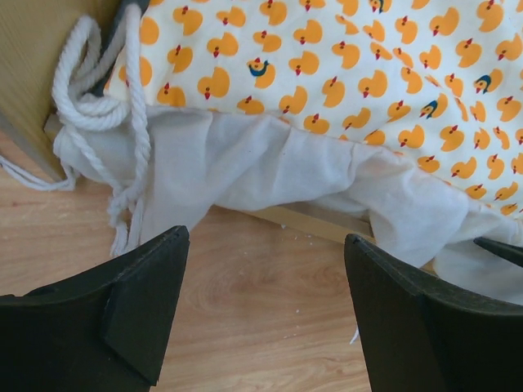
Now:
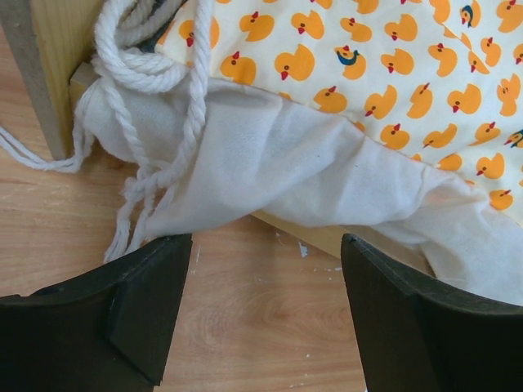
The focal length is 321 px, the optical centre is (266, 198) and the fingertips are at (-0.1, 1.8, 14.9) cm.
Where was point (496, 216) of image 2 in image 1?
[423, 182]
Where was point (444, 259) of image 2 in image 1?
[381, 223]
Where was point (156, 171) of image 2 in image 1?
[125, 189]
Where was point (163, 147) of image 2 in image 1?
[127, 168]
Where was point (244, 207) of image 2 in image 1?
[200, 205]
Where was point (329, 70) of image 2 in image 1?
[243, 84]
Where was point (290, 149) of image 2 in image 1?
[228, 150]
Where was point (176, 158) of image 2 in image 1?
[136, 176]
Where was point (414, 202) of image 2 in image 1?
[347, 175]
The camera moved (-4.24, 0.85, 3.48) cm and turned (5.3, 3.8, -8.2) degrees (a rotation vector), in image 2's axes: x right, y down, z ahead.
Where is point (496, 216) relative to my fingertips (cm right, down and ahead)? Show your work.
Same point in image 1: (423, 182)
Lens distortion: small
Without the rotation = (423, 182) rotated by (-5.3, -3.8, 8.2) degrees = (396, 232)
Parallax in x = 396 − 496 = -100 px
Pixels from centre = 396 − 266 = 130 px
Depth = (focal length × move right − pixels from centre × move ahead) ÷ parallax = (321 × (-4.24) − 130 × 3.48) ÷ (-100) = (-1361.04 − 452.4) ÷ (-100) = -1813.44 ÷ (-100) = 18.1 cm
Right of the camera ≈ 13.2 cm
Down from the camera ≈ 1.0 cm
Offset = (right, down, depth) − fingertips = (13.2, 1.0, 18.1) − (-0.1, 1.8, 14.9) = (13.3, -0.8, 3.2) cm
Would closing now pinch that exact spot? no
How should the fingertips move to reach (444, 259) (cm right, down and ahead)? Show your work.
Same point in image 1: (381, 223)
Lens distortion: small
Without the rotation = (381, 223) rotated by (-5.3, -3.8, 8.2) degrees = (352, 267)
Parallax in x = 352 − 444 = -92 px
Pixels from centre = 352 − 266 = 86 px
Depth = (focal length × move right − pixels from centre × move ahead) ÷ parallax = (321 × (-4.24) − 86 × 3.48) ÷ (-92) = (-1361.04 − 299.28) ÷ (-92) = -1660.32 ÷ (-92) = 18.0 cm
Right of the camera = (x − centre x) × depth ÷ focal length = (444 − 266) × 18.0 ÷ 321 = 10.0 cm
Down from the camera = (y − centre y) × depth ÷ focal length = (259 − 198) × 18.0 ÷ 321 = 3.4 cm
Offset = (right, down, depth) − fingertips = (10.0, 3.4, 18.0) − (-0.1, 1.8, 14.9) = (10.1, 1.6, 3.1) cm
Would closing now pinch that exact spot? no
